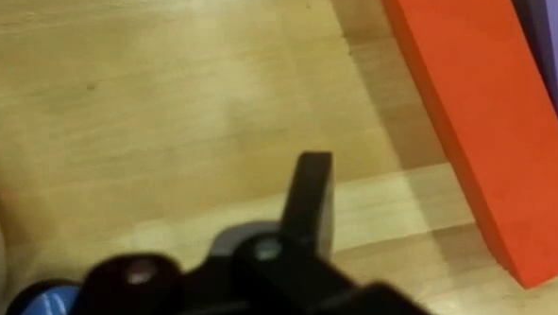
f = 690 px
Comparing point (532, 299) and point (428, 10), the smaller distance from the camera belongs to point (428, 10).
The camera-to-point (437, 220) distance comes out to 27.4 centimetres.
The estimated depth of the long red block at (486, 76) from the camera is 23.0 centimetres.
